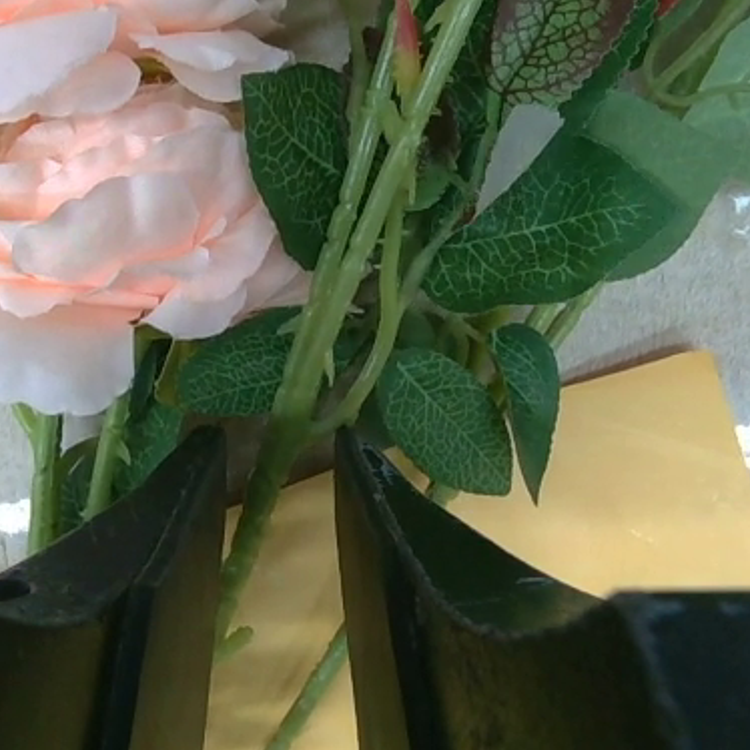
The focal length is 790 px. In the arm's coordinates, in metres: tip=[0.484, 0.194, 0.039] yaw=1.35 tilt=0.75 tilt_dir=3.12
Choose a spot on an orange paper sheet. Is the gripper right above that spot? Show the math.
Orange paper sheet: pixel (650, 506)
Where the gripper would land: (277, 444)
Gap right in the image ~ 0.074 m
Gap up in the image ~ -0.015 m
Image right, in the arm's axes = (cos(yaw), sin(yaw)) = (cos(1.35), sin(1.35)) = (0.219, 0.976)
Image up, in the arm's axes = (-sin(yaw), cos(yaw)) = (-0.976, 0.219)
Move = gap right * image right + gap up * image up = 0.074 * (0.219, 0.976) + (-0.015) * (-0.976, 0.219) = (0.031, 0.069) m
Goal = tip + move = (0.484, 0.194) + (0.031, 0.069) = (0.515, 0.263) m
Length of the move = sqrt(0.031**2 + 0.069**2) = 0.076 m
Lined up (within 0.02 m)? 0.076 >= 0.02, so no
